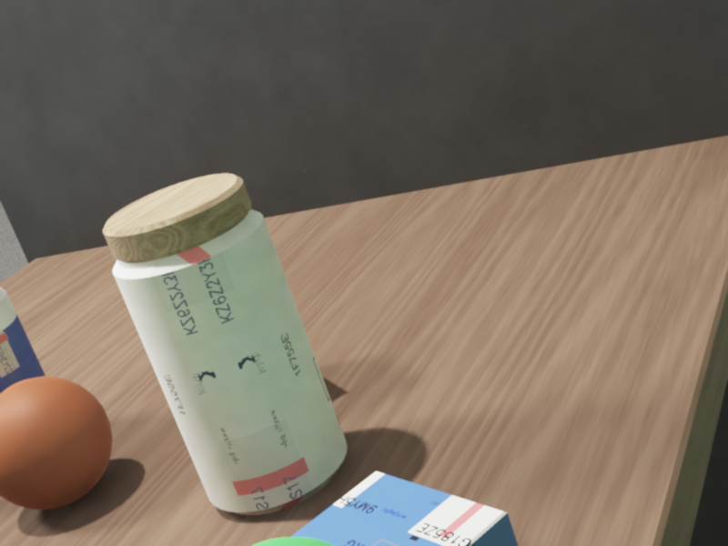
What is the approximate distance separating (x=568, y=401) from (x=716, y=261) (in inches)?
5.63

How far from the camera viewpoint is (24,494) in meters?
0.54

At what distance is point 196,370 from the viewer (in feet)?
1.53

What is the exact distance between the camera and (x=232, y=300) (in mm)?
458

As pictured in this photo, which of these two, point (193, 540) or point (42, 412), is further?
point (42, 412)

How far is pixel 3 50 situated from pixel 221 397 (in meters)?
0.63

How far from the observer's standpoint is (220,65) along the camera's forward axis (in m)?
0.90

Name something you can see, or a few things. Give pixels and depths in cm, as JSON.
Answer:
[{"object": "jar", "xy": [227, 343], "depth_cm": 46.1}]

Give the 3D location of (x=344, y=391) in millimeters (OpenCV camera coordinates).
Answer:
(-10, 63, 586)

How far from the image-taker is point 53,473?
534 mm

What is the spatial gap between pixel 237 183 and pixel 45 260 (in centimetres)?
64.1

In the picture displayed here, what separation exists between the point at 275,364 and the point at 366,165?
0.44 m

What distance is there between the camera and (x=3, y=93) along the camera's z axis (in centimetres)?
100.5

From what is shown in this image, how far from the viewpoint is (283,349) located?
0.47 metres

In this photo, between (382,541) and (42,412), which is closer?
(382,541)

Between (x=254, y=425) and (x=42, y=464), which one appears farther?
(x=42, y=464)

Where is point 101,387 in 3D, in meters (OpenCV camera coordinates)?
(-0.166, 0.072, 0.705)

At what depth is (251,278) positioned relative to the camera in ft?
1.52
